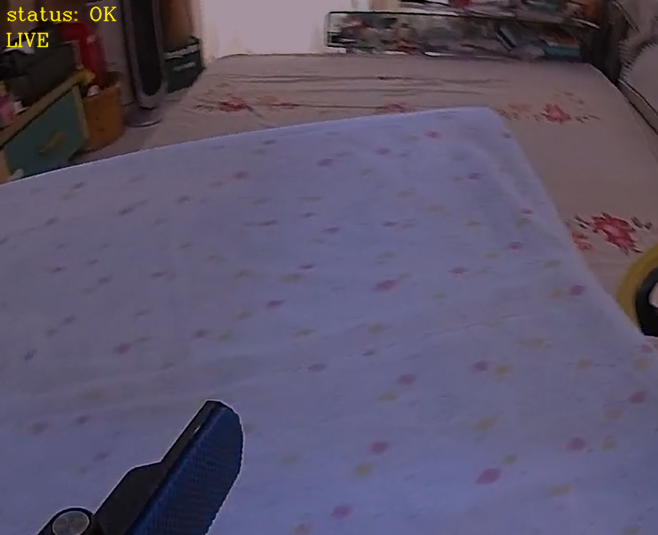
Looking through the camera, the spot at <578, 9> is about 221.2 centimetres away.
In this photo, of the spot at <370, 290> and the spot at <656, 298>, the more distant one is the spot at <656, 298>.
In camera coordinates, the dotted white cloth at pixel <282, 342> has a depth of 30.2 centimetres.
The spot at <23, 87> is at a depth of 167.1 centimetres.
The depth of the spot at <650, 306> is 40.8 centimetres.
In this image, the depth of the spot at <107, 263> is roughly 36.7 centimetres.
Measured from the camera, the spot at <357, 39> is 240.9 centimetres away.
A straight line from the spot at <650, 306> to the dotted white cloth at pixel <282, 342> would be 31.7 centimetres long.
